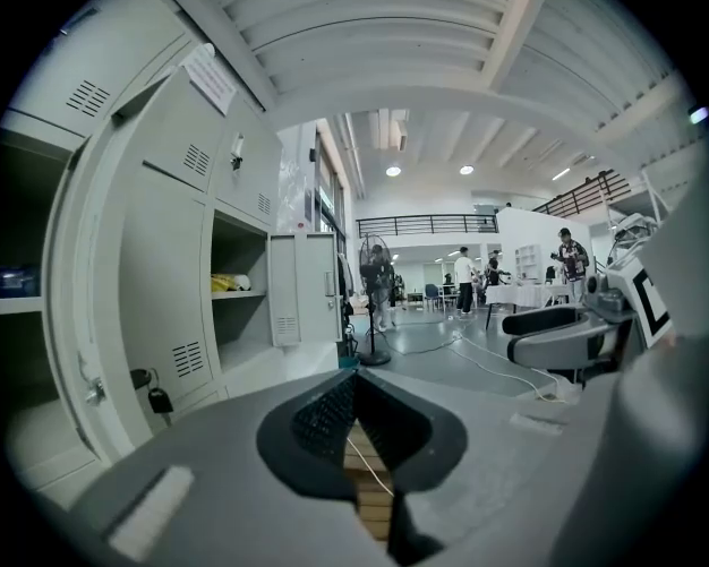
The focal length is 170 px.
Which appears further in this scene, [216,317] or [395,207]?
[395,207]

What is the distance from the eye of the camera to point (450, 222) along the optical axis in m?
5.21

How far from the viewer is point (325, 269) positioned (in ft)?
2.06

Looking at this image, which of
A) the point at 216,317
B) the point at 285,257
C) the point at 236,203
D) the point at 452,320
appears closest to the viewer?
the point at 236,203

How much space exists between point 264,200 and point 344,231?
15.824 feet

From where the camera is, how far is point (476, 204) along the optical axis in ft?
16.10

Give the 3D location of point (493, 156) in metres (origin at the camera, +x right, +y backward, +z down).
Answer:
(4.839, -4.174, -4.453)

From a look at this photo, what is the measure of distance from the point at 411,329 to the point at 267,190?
2977 millimetres

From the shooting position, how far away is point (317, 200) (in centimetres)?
300.2

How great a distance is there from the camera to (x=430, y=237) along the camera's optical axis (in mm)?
5245

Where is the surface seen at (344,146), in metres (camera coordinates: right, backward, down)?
(-0.255, -3.859, -3.668)

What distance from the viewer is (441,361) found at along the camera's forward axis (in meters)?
1.64

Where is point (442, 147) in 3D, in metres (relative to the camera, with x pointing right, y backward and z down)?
(2.629, -4.014, -4.092)

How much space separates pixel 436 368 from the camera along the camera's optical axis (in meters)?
1.52

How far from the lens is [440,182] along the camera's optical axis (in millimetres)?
5037

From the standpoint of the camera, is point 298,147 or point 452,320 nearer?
point 298,147

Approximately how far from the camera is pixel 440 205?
5167 mm

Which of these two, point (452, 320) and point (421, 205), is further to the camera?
point (421, 205)

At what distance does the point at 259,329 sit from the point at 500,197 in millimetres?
7598

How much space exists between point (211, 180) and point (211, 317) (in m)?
0.34

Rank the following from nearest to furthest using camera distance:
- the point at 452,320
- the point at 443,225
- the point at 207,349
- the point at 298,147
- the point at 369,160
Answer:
the point at 207,349, the point at 298,147, the point at 452,320, the point at 369,160, the point at 443,225

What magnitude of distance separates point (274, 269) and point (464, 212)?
21.223ft

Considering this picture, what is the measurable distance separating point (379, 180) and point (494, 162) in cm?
427.4
